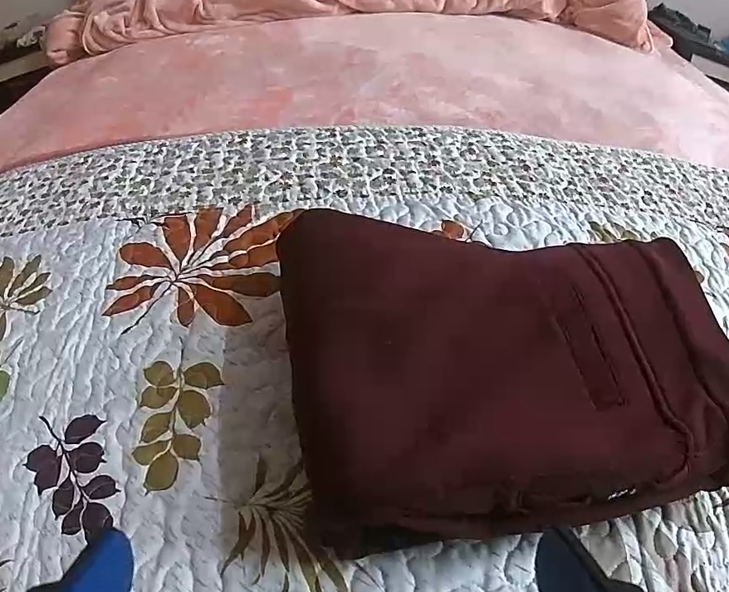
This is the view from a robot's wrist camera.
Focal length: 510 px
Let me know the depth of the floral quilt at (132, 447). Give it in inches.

11 in.

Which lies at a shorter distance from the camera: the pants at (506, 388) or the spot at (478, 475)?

The spot at (478, 475).

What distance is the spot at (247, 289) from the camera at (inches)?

15 in.

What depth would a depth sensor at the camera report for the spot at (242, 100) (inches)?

26 in.

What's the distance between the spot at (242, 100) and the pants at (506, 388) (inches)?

23 in.

